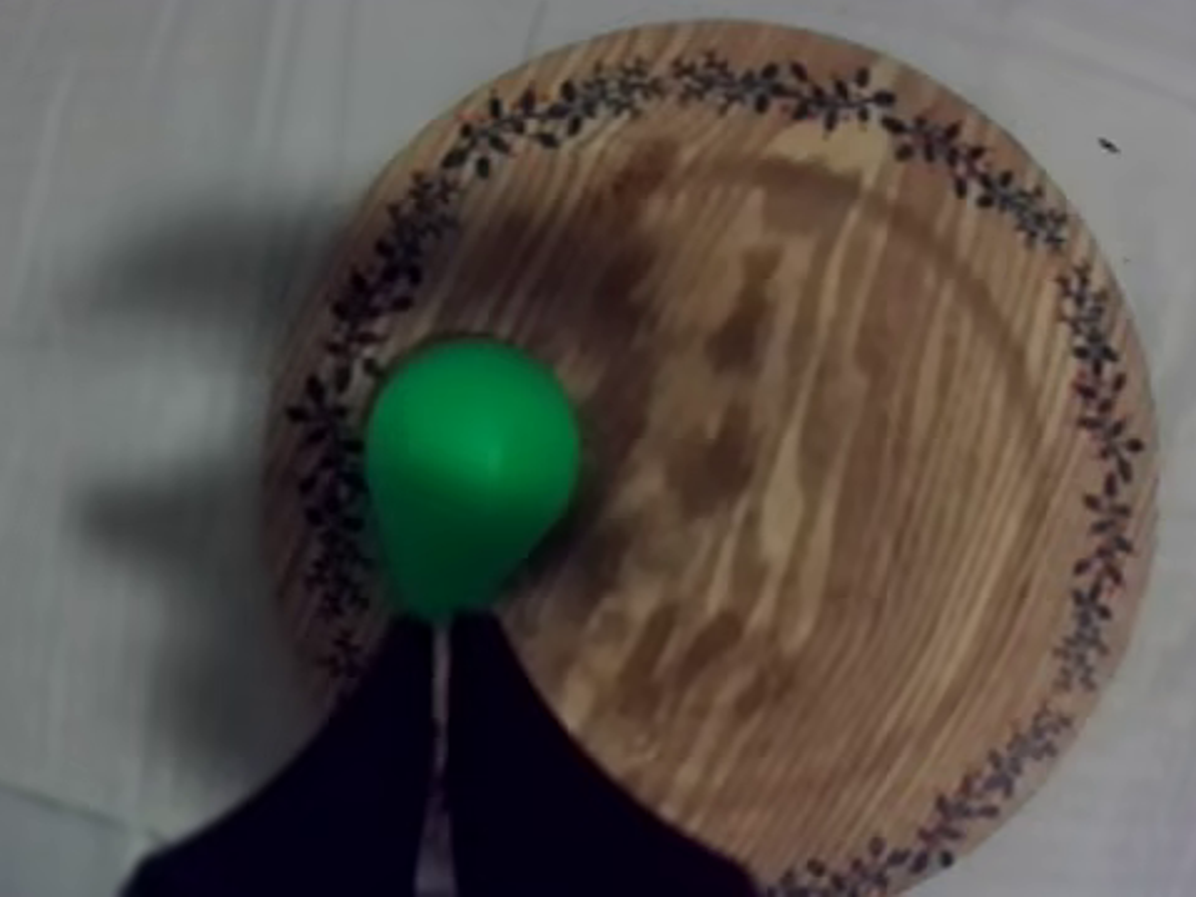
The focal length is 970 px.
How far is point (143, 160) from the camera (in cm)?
31.6
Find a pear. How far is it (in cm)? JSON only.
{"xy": [472, 467], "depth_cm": 25.4}
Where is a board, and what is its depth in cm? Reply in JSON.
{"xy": [835, 409], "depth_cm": 30.0}
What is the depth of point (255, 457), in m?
0.313
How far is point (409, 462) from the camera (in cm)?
25.8
